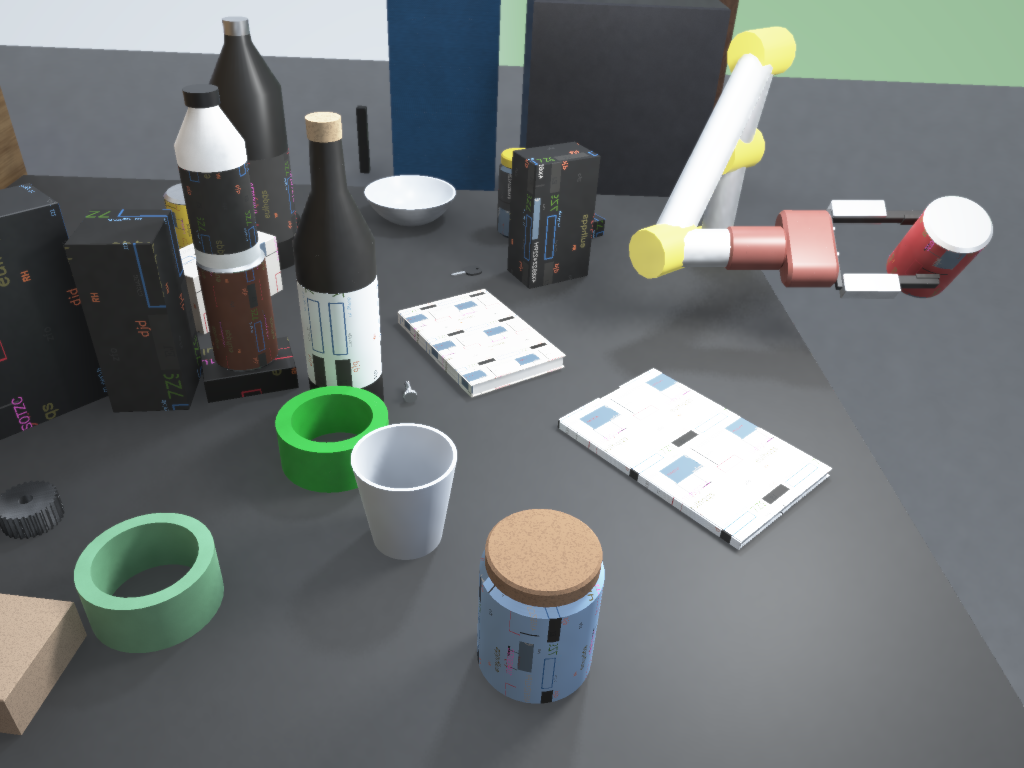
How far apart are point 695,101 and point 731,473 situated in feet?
4.70

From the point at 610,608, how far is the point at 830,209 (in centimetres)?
57.5

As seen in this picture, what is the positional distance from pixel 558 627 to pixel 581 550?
0.05m

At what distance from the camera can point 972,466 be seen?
1.96m

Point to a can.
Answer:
(240,315)

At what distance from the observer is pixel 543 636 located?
527 millimetres

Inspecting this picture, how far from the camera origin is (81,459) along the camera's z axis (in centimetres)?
76.8

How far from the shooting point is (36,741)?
0.54 meters

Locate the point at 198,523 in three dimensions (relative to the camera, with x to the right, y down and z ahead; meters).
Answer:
(-0.249, 0.111, 0.640)

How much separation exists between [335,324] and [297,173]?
280.9cm

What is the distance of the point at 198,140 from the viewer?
0.71 meters

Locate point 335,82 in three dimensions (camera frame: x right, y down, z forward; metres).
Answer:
(-0.989, -1.690, 4.524)

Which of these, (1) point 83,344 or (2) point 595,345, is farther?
(2) point 595,345

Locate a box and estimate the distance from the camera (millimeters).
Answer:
(249, 381), 853 millimeters

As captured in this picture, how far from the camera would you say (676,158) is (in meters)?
2.04

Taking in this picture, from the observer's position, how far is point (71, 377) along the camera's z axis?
813 mm

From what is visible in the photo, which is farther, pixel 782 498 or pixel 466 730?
pixel 782 498

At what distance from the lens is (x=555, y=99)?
1950 millimetres
